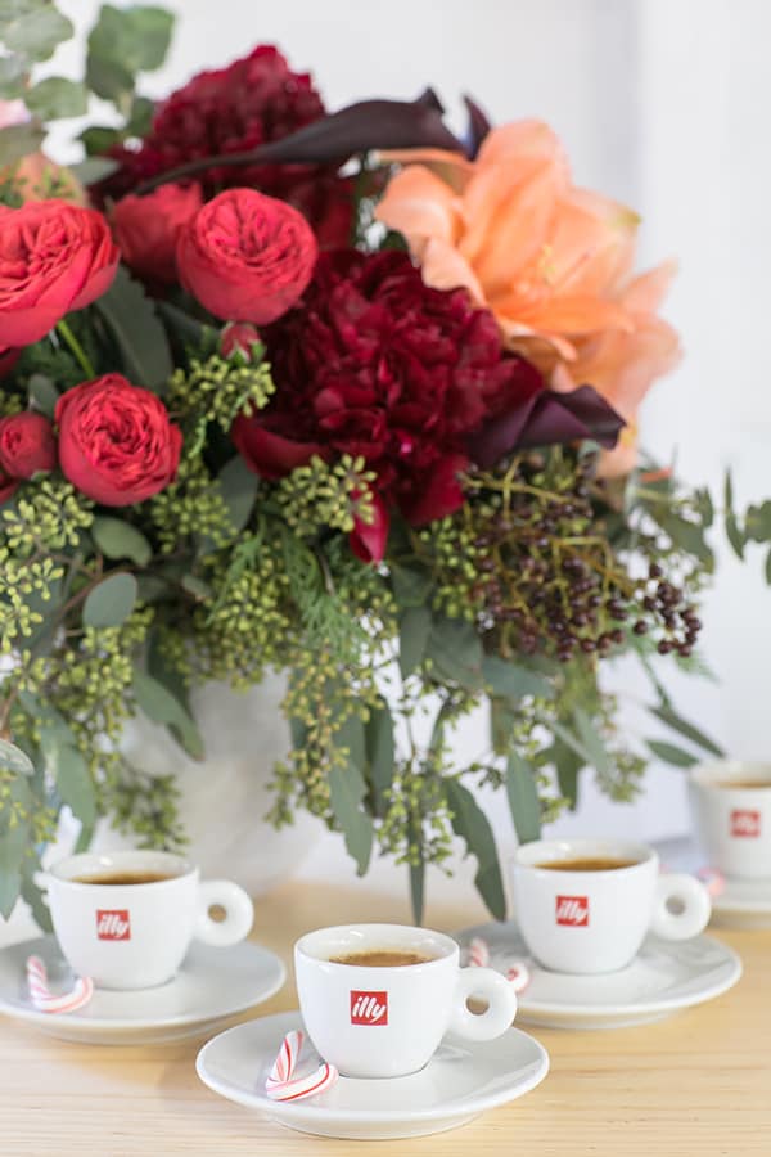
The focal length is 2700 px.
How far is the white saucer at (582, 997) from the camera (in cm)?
105.6
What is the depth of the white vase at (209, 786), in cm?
119.5
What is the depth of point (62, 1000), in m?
1.035
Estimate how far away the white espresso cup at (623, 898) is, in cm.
106.8
